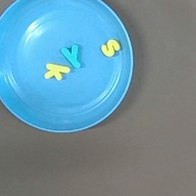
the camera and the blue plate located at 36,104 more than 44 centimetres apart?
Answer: Yes.
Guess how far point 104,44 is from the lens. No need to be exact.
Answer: 53 centimetres.
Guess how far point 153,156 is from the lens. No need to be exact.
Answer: 56 centimetres.
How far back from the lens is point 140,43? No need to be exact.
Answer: 53 centimetres.
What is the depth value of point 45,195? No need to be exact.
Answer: 60 centimetres.
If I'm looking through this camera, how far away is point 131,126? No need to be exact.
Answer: 56 centimetres.
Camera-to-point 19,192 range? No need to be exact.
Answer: 60 centimetres.
